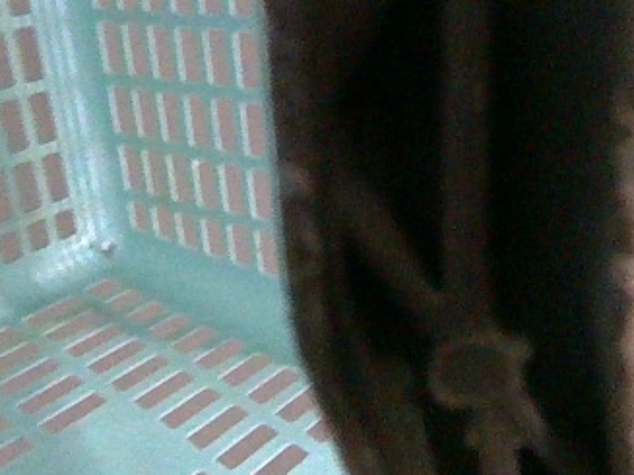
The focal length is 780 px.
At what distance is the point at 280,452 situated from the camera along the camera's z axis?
0.900 feet

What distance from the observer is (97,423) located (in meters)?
0.292

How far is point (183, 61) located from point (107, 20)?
4.3cm

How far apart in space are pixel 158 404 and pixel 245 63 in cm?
13.3

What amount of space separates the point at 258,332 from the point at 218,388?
32 mm

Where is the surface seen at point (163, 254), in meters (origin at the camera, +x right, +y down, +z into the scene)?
(-0.069, 0.008, 0.357)

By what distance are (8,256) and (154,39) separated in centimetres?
11.5

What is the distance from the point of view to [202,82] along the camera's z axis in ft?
1.000

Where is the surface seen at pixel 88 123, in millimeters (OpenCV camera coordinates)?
(-101, -51, 350)

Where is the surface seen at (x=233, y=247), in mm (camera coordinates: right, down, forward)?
(-34, 4, 327)

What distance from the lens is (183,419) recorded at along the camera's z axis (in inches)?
11.48

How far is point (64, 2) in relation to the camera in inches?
12.88

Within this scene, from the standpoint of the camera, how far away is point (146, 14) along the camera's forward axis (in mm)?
310

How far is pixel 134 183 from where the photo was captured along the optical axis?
13.84 inches

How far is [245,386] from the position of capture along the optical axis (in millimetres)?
306

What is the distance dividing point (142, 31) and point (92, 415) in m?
0.151

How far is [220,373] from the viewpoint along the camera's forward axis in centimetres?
31.4
